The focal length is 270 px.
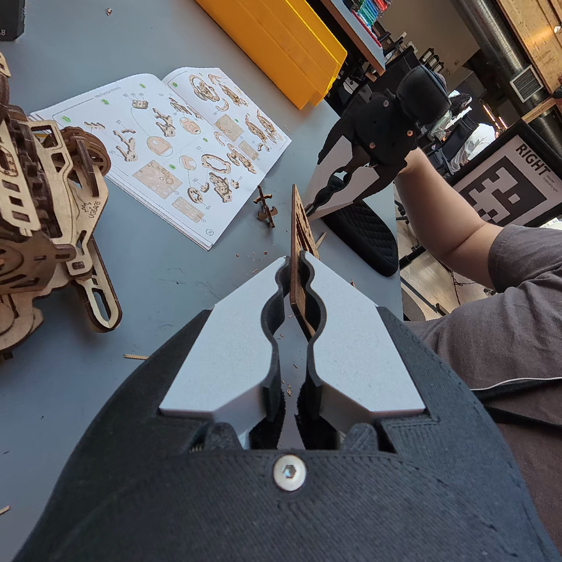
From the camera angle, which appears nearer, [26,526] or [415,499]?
[415,499]

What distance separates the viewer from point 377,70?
1.42 metres

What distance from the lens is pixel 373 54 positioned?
142.7 cm

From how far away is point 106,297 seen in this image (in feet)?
0.49

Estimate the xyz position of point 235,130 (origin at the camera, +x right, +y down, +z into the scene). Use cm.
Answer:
(-5.2, -17.9, 33.1)

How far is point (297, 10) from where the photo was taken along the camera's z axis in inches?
22.83

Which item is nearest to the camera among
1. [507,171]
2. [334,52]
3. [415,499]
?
[415,499]

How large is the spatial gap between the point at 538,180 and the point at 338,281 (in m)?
0.86

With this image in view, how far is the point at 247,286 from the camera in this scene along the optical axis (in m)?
0.11

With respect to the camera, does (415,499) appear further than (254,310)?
No

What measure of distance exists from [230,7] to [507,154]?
704mm

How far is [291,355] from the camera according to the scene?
231 millimetres

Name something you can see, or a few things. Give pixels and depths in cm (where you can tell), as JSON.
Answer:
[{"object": "yellow bin", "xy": [263, 20], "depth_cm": 45.4}, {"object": "thin slotted wooden board", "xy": [298, 226]}, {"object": "grey table", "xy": [169, 294], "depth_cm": 19.3}, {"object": "open instruction booklet", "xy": [169, 153], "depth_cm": 24.5}, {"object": "large built wooden model", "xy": [23, 201], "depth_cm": 9.5}]

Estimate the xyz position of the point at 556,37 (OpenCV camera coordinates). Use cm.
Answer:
(501.9, -442.6, 467.2)

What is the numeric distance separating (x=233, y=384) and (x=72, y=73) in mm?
298

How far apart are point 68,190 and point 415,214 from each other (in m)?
0.45

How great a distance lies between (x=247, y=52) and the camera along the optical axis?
19.48 inches

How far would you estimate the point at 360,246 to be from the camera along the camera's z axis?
1.267 ft
